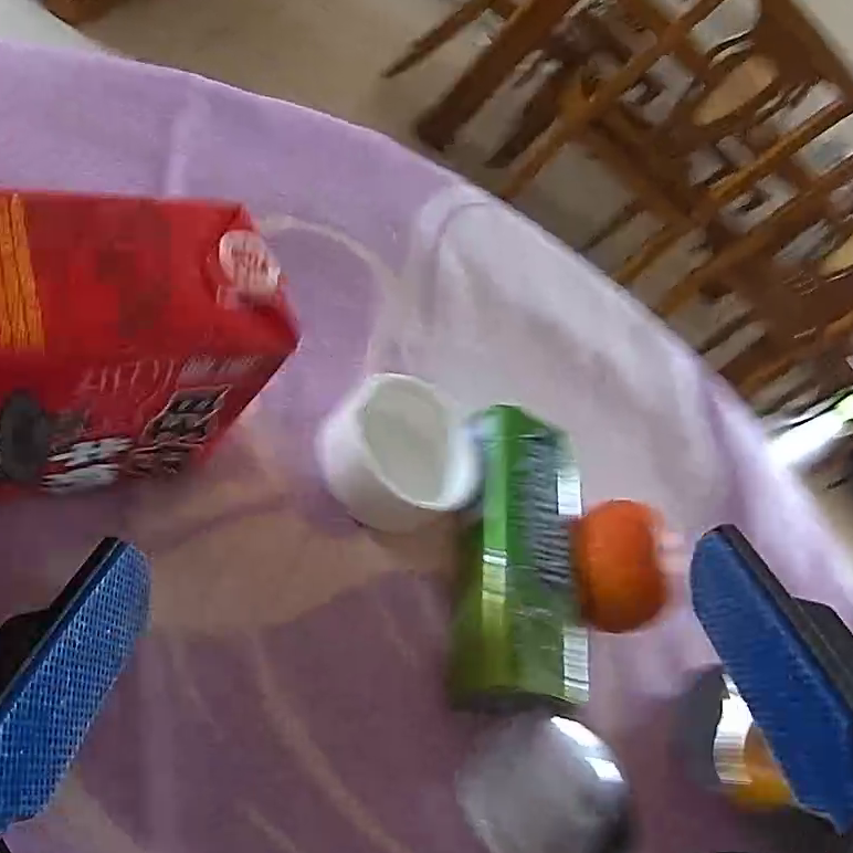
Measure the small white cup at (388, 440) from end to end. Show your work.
True size ≈ 3.9 cm
Endpoints: (362, 382), (427, 523)
Size in pixels = sqrt((427 - 362)^2 + (523 - 382)^2) = 155 px
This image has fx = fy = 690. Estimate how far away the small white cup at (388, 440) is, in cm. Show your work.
Depth = focal length * true size / size in pixels = 690 * 3.9 / 155 = 17.4 cm
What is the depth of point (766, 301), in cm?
189.3
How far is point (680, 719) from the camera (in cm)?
19.2
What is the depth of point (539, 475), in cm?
19.5
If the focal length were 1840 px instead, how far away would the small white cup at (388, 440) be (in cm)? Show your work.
Depth = focal length * true size / size in pixels = 1840 * 3.9 / 155 = 46.3 cm
